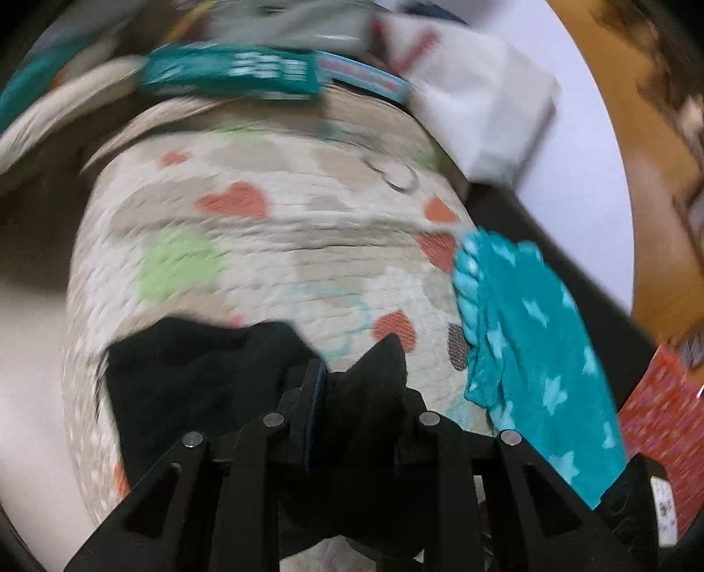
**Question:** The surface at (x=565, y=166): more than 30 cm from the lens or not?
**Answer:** yes

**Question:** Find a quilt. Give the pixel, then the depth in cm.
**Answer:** (x=281, y=273), 29 cm

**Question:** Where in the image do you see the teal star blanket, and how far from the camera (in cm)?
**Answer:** (x=537, y=342), 30 cm

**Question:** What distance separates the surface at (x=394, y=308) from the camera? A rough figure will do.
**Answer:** 35 cm

